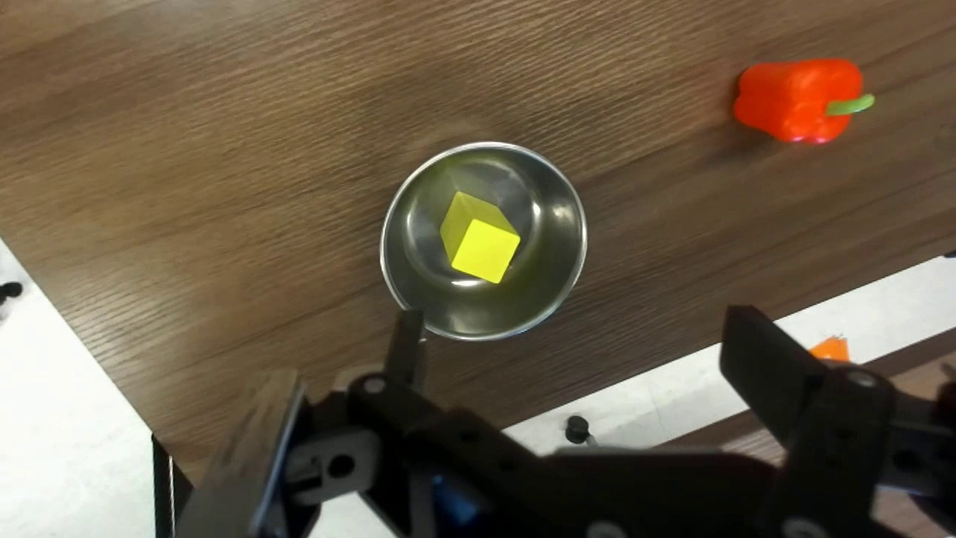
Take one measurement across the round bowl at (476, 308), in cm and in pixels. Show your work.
Real size ≈ 12.4 cm
Edge pixels: (381, 241), (586, 241)
Size in pixels = 586 - 381 = 205 px
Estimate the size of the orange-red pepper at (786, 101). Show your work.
Real size ≈ 7.4 cm
Edge pixels: (736, 101), (873, 101)
Size in pixels = 873 - 736 = 137 px
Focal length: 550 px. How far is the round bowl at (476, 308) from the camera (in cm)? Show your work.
Depth = focal length · real size / size in pixels = 550 · 12.4 / 205 = 33.3 cm
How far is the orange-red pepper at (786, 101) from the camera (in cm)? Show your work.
Depth = focal length · real size / size in pixels = 550 · 7.4 / 137 = 29.7 cm
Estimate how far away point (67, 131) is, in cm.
30.4
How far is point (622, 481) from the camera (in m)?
0.089
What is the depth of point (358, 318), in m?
0.378
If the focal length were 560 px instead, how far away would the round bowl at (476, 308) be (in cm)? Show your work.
Depth = focal length · real size / size in pixels = 560 · 12.4 / 205 = 33.9 cm
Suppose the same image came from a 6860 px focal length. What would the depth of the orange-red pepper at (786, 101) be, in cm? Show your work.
Depth = focal length · real size / size in pixels = 6860 · 7.4 / 137 = 370.5 cm
